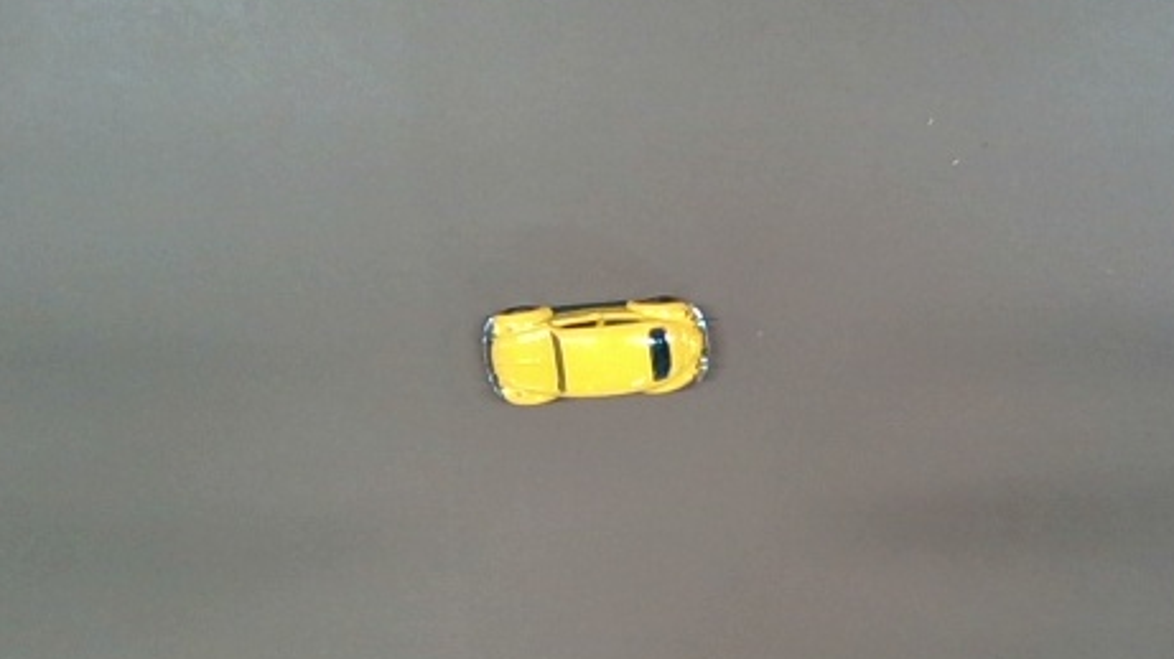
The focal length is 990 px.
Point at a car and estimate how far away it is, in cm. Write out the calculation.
Position in the image: (648, 347)
Endpoints: (486, 358), (709, 341)
Size in pixels = √((709 − 486)² + (358 − 341)²) = 224 px
Physical size ≈ 11.0 cm
Distance from the camera = focal length × physical size / size in pixels = 990 × 11.0 / 224 = 48.6 cm
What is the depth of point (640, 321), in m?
0.474
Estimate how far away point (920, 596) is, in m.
0.548
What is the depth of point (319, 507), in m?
0.531
